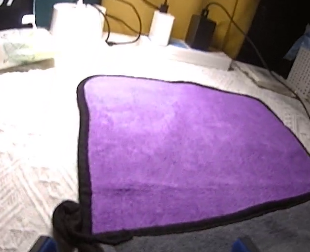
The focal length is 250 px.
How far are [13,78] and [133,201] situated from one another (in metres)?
0.223

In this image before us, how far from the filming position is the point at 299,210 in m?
0.191

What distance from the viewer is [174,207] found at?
169 millimetres

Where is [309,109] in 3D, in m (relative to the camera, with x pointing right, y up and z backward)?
(0.349, 0.056, -0.477)

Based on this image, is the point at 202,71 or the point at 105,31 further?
the point at 105,31

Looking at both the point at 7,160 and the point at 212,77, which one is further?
the point at 212,77

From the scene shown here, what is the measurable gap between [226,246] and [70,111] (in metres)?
0.190

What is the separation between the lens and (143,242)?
12.9 cm

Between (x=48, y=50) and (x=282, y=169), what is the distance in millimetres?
323

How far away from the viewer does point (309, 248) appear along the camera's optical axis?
0.146 metres

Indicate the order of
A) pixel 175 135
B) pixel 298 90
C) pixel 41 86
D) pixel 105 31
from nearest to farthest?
pixel 175 135, pixel 41 86, pixel 105 31, pixel 298 90

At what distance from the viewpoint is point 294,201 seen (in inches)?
7.97

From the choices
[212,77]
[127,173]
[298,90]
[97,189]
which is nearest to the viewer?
[97,189]

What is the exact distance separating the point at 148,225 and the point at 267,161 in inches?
6.58

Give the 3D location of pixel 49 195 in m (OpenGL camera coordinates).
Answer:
(-0.073, -0.046, -0.153)

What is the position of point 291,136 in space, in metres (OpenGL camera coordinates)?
(0.203, -0.007, -0.322)

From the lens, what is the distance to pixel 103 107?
0.253 m

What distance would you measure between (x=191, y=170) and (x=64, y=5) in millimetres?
352

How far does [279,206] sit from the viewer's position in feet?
0.623

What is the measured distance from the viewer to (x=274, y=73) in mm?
554

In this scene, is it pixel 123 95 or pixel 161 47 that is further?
pixel 161 47

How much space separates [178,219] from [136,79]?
0.214 meters

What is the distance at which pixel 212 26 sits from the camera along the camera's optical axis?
0.442m
